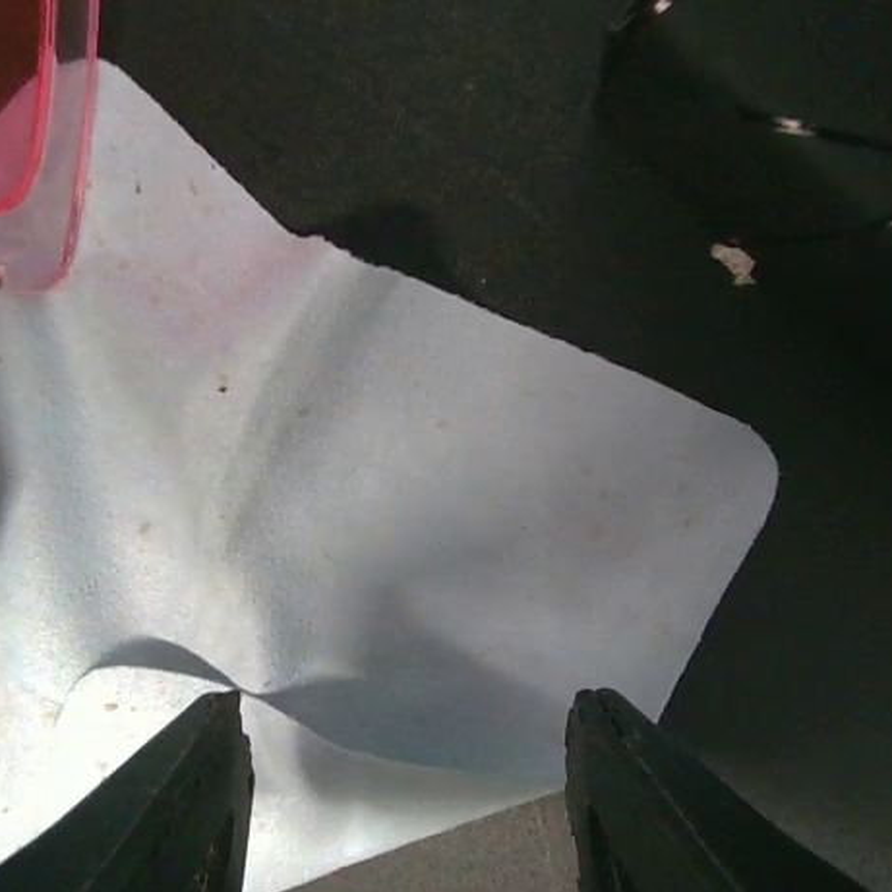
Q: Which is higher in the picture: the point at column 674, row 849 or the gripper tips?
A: the gripper tips
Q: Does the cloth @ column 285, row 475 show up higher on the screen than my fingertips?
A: yes
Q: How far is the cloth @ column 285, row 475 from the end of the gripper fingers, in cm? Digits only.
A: 4.1
